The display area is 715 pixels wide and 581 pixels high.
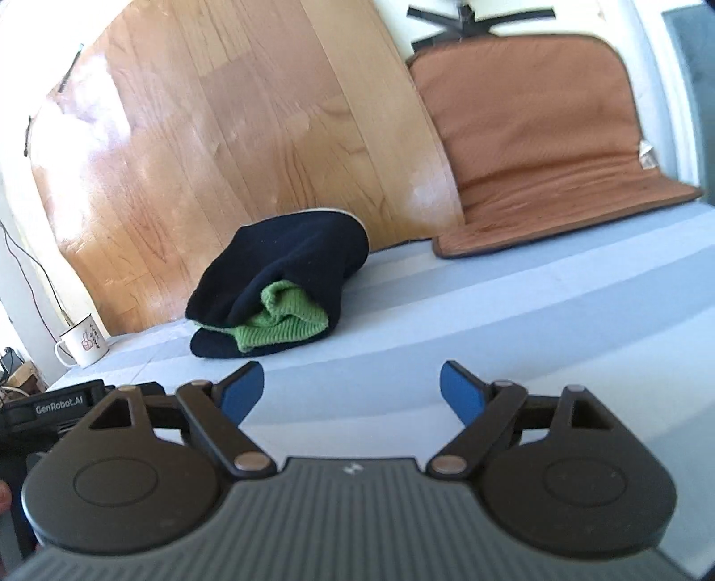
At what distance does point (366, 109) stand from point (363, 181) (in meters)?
0.09

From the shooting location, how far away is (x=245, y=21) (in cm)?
30.2

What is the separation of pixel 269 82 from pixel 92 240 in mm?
422

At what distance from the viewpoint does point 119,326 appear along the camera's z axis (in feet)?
1.77

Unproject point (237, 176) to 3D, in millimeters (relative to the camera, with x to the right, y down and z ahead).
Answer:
(-150, -147, 394)

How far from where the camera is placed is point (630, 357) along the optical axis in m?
0.13

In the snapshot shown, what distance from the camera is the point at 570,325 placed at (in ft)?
0.57

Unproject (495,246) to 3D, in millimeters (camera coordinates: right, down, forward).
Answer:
(133, -41, 291)

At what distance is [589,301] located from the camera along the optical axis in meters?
0.18

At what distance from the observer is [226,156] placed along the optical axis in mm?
383

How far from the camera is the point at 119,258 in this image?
1.546 feet

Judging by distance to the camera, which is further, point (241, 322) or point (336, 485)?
point (241, 322)

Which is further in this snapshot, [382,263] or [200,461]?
[382,263]

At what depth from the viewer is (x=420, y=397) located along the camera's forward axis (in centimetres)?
18.0

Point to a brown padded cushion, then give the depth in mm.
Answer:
(536,134), 308 mm

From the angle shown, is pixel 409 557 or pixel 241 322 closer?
pixel 409 557

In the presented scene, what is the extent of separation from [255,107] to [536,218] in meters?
0.35

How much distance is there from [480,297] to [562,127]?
251mm
